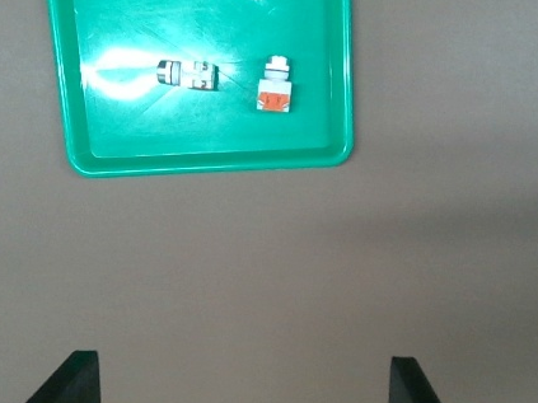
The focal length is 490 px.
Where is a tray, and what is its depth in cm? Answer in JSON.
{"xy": [82, 54], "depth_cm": 57.8}
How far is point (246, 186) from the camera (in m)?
0.609
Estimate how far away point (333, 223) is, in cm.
61.8
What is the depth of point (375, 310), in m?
0.640
